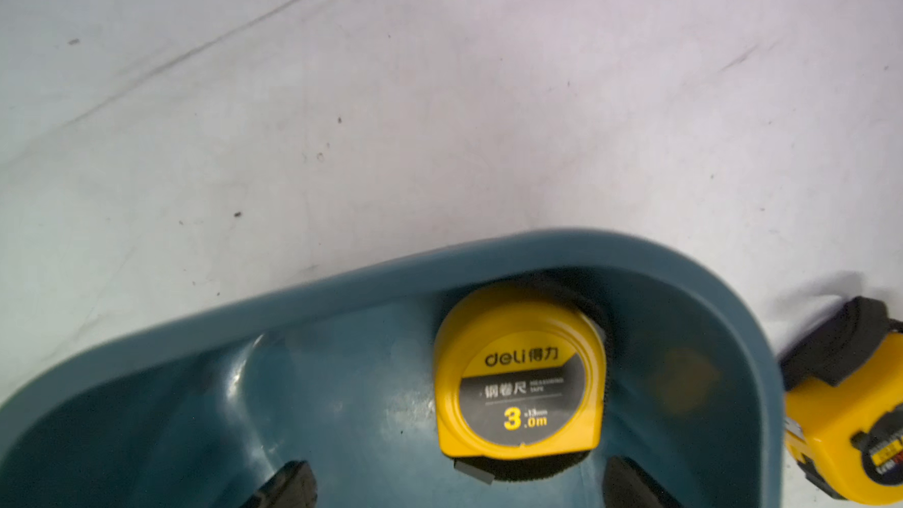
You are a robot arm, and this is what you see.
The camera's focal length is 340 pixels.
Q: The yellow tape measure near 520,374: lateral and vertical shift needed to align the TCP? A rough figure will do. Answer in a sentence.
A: Move 2 cm right and 2 cm up to align with the yellow tape measure near 520,374.
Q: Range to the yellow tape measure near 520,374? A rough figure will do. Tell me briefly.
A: Roughly 10 cm.
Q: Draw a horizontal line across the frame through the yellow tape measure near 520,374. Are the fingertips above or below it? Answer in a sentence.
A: The fingertips appear below the yellow tape measure near 520,374 in the frame.
